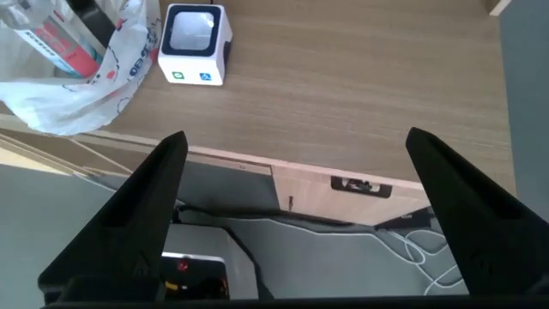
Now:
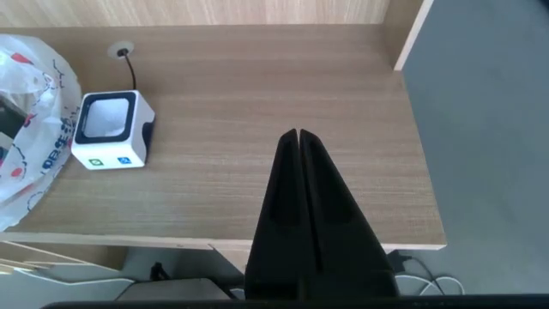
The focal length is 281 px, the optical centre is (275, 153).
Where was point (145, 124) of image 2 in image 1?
[225, 42]
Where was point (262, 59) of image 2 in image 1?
out of view
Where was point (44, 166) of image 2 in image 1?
[130, 72]
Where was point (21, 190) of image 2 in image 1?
[110, 93]
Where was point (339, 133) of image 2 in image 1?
[420, 76]
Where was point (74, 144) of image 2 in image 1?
[160, 54]
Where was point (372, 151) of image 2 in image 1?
[453, 99]
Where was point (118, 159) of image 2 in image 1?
[200, 74]
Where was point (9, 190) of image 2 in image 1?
[103, 90]
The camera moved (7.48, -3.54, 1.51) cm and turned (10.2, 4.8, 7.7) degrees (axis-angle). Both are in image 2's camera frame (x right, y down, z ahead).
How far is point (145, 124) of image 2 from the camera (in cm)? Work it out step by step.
Match in image 1: (225, 42)
Lens distortion: small
With the camera's turn undone = (225, 42) rotated by (-10.2, -4.8, -7.7) degrees = (193, 104)
Shift in x = 193 − 145 = 48 px
Pixels from centre = 193 − 275 = -82 px
Depth = (focal length × move right − pixels from centre × move ahead) / shift = (281 × 7.48 − (-82) × 1.51) / 48 = (2101.88 − (-123.82)) / 48 = 2225.7 / 48 = 46.4 cm
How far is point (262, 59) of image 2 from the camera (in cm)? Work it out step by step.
Match in image 1: out of view, so can't triangulate
Depth ≈ 56.7 cm
